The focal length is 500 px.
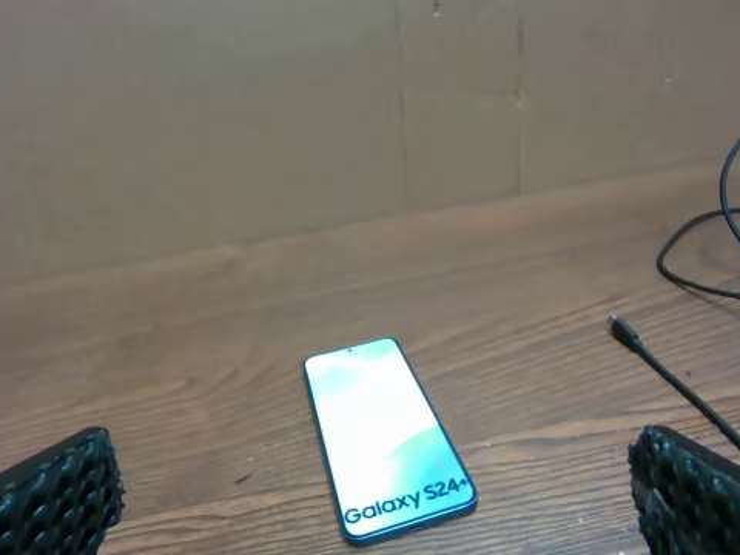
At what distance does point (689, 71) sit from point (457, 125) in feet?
1.013

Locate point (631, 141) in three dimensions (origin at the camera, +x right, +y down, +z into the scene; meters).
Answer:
(0.342, -0.179, 0.660)

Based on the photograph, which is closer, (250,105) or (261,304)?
(261,304)

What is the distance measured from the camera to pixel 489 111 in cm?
60.8

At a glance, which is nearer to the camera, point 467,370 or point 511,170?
point 467,370

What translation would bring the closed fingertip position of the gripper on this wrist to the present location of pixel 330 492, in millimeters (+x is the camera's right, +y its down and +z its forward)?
(-20, 91, 195)

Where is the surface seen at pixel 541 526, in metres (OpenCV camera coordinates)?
(0.089, 0.129, 0.259)

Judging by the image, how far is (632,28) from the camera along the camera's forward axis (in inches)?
23.54

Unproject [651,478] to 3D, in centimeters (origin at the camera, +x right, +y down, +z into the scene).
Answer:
(4.9, 3.5, 8.8)

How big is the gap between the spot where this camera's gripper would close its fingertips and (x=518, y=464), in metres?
0.230

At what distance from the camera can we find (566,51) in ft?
1.953

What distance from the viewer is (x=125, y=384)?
39.4cm

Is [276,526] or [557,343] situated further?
[557,343]

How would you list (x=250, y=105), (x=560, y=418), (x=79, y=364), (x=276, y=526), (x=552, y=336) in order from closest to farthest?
(x=276, y=526) → (x=560, y=418) → (x=552, y=336) → (x=79, y=364) → (x=250, y=105)

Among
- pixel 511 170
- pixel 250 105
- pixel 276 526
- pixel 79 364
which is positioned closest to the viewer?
pixel 276 526

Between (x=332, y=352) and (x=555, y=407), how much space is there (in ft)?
0.539

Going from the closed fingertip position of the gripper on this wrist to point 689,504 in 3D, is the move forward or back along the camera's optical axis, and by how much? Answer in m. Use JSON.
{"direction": "back", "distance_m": 0.017}

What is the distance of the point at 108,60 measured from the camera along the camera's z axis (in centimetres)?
51.1

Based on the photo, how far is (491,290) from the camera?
18.13 inches

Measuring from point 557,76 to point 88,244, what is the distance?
0.595m

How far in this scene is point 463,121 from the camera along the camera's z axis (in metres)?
0.607

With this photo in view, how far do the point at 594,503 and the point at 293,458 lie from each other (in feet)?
0.571

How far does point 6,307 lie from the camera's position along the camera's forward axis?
1.732ft

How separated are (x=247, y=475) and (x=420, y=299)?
0.724ft

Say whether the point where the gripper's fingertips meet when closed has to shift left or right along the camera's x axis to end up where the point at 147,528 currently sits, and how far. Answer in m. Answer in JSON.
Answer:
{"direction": "left", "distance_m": 0.124}

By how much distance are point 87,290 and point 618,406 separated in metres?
0.526

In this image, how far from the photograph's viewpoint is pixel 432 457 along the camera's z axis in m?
0.294
